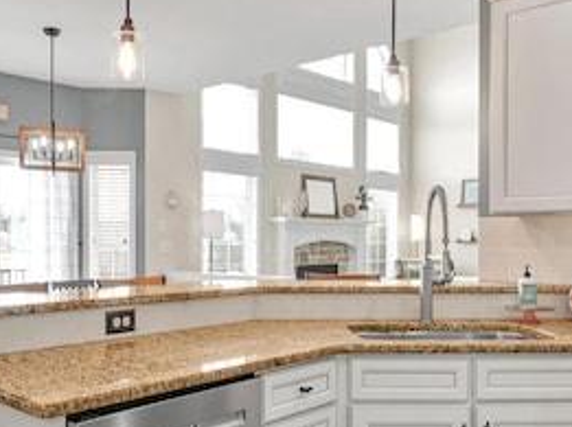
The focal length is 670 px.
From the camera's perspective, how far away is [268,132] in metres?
8.33

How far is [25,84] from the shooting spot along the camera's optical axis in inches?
255

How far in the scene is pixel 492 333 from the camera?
2.75m

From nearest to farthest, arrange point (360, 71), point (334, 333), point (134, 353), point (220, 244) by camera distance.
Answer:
point (134, 353) → point (334, 333) → point (220, 244) → point (360, 71)

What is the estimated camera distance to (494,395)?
2302 mm

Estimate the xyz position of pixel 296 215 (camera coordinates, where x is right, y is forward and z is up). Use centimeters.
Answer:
(13, 860, -5)

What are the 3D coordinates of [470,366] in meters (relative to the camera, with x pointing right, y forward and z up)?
(0.63, 2.31, -0.53)

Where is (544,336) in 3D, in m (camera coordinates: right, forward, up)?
(0.97, 2.54, -0.47)

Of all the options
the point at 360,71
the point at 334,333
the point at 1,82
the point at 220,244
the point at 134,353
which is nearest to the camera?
the point at 134,353

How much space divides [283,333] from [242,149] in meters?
5.62

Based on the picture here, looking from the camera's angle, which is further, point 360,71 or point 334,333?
point 360,71

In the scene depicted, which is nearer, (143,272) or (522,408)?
(522,408)

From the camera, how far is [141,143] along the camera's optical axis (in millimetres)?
6845

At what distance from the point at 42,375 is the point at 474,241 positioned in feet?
29.1

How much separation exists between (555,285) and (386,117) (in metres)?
7.84

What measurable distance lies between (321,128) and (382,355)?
7.18 meters

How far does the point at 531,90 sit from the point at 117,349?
6.60ft

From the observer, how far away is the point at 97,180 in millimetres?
6792

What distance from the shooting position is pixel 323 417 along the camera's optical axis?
7.22 feet

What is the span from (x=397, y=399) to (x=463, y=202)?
841 cm

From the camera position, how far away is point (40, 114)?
6602mm

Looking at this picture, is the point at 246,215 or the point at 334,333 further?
the point at 246,215

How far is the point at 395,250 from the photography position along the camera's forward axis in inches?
425
